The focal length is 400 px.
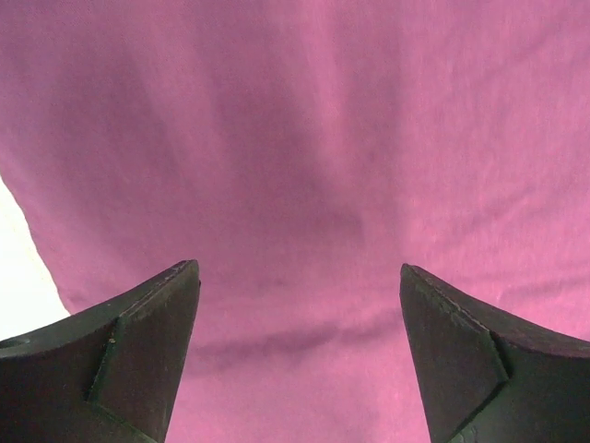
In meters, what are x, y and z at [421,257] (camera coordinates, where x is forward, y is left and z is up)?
(0.179, -0.057, -0.016)

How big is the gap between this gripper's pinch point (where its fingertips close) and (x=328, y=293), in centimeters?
4.7

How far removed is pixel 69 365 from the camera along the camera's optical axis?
2.68 inches

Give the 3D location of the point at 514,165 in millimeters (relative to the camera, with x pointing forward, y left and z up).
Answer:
(157, -88, 22)

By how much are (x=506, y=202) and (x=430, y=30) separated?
7.6cm

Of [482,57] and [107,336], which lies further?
[482,57]

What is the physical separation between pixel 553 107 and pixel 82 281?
0.222 meters

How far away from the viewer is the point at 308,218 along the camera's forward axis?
0.572ft

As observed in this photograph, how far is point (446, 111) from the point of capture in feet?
0.492

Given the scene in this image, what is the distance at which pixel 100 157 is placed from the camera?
0.554 ft

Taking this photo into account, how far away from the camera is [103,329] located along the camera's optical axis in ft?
0.276

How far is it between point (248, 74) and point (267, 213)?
0.058 meters

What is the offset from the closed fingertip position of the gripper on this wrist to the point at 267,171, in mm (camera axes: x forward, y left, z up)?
(17, 13, 40)

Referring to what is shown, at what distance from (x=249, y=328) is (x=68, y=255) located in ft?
0.310

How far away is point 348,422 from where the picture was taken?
229 mm

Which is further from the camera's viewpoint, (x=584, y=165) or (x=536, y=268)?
(x=536, y=268)

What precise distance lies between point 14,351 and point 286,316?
0.457ft

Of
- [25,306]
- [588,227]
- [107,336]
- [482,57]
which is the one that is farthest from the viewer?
[25,306]

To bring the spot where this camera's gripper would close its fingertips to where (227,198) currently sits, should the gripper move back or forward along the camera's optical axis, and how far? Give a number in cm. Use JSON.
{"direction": "forward", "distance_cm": 2.4}

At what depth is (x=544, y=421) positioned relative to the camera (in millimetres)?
61

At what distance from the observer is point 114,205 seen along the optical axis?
17.8 centimetres

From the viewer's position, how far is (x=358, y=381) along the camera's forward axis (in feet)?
0.704

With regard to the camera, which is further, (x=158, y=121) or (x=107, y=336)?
(x=158, y=121)

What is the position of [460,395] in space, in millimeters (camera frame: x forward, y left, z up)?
(91, -39, -40)

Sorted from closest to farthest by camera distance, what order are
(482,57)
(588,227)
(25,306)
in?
(482,57) → (588,227) → (25,306)

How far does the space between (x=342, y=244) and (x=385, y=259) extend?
0.021m

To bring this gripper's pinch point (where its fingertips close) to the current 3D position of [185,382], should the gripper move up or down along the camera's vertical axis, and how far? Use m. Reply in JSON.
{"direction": "down", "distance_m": 0.071}
